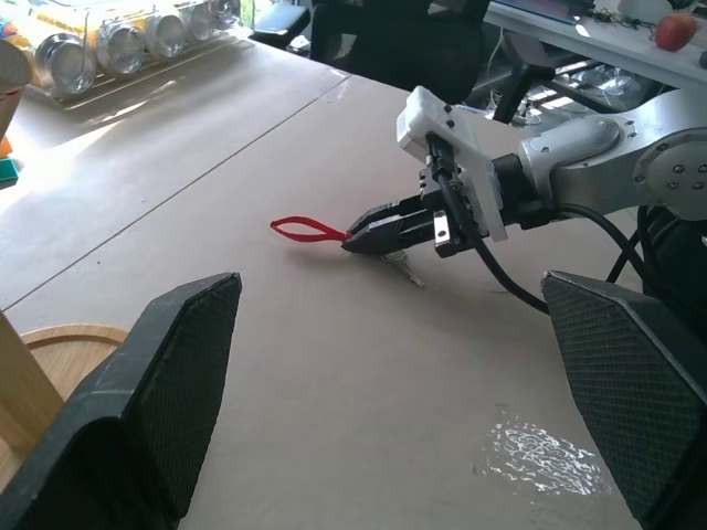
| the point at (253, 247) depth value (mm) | 346 |
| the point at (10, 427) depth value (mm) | 205 |
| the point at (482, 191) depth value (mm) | 277 |
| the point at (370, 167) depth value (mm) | 453 |
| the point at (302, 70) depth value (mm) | 610 |
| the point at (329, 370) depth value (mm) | 276 |
